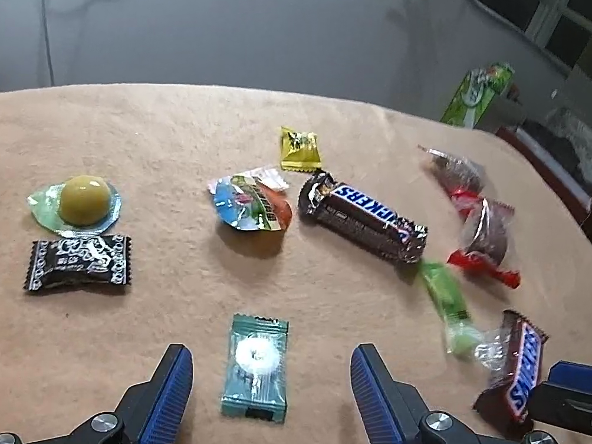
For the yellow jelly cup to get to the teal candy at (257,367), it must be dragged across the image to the right.
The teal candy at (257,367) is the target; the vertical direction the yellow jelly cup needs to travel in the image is down.
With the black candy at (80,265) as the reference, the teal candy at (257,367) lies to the right in the picture.
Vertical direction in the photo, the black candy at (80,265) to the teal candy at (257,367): down.
